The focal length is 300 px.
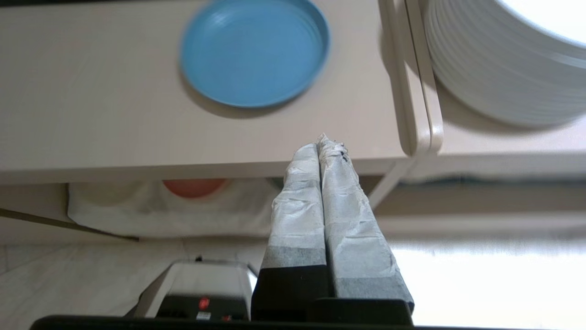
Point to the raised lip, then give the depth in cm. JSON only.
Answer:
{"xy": [414, 82], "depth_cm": 34.5}

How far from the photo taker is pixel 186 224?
821mm

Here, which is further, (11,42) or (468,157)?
(11,42)

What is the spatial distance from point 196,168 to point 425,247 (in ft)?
3.062

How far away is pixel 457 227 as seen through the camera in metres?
0.885

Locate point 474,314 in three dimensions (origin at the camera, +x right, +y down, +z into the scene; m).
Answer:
(0.623, 0.512, 1.011)

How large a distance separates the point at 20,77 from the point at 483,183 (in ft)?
3.209

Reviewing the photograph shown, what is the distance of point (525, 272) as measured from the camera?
1.008 meters

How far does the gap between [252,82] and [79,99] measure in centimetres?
23.2

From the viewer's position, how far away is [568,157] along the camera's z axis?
353 mm

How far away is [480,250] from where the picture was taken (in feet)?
3.367

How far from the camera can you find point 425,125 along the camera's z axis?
1.078 ft

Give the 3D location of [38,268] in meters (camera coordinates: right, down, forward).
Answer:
(-0.943, 0.374, 1.068)

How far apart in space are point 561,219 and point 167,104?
1.036 meters

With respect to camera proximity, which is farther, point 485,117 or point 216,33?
point 216,33

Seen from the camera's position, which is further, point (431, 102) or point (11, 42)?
point (11, 42)

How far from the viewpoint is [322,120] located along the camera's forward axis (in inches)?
14.27

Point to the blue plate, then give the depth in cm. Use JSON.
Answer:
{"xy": [255, 49], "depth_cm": 40.1}

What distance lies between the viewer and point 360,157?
1.129 ft
